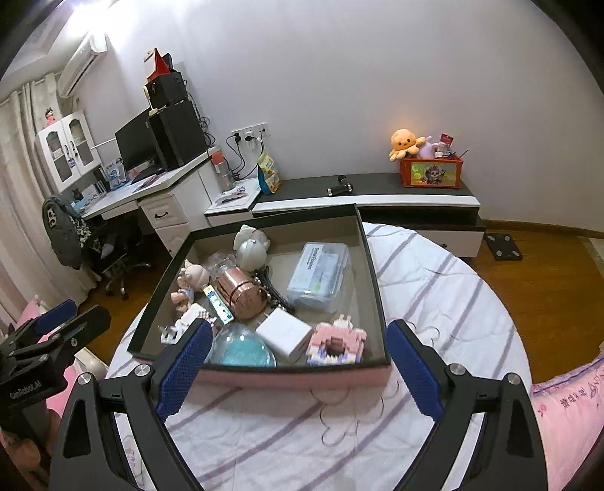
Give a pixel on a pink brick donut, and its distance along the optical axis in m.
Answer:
(336, 342), 0.205 m

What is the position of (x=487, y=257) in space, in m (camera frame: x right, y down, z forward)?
(1.153, -0.010, 1.068)

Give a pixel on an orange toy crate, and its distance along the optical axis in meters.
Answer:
(430, 170), 0.959 meters

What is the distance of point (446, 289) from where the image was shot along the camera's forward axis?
24.1cm

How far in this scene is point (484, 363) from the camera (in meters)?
0.16

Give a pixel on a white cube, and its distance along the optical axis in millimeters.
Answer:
(283, 336), 223 millimeters

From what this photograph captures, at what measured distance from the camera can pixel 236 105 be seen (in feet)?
3.72

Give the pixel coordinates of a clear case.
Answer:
[321,270]

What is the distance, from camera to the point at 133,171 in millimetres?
1554

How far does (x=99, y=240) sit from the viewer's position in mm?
1316

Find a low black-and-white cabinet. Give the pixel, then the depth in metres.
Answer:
[378,196], 1.036 metres

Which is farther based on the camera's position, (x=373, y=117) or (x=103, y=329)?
(x=373, y=117)

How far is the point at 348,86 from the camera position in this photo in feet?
3.13

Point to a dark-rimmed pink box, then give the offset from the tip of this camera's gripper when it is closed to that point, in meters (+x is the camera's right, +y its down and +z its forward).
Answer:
[295, 376], offset (-0.003, 0.057, 0.042)

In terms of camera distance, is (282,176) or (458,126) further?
(282,176)

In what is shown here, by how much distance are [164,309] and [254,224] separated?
186mm

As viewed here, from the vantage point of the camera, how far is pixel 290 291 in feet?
0.84

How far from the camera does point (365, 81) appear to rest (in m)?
0.91

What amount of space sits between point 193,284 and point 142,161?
1.60 meters

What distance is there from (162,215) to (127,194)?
340mm

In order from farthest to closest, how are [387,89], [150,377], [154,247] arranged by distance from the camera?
[154,247] > [387,89] > [150,377]

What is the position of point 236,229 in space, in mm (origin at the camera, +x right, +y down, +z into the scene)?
(-97, -47, 362)

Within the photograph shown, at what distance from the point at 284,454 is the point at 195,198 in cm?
127.0
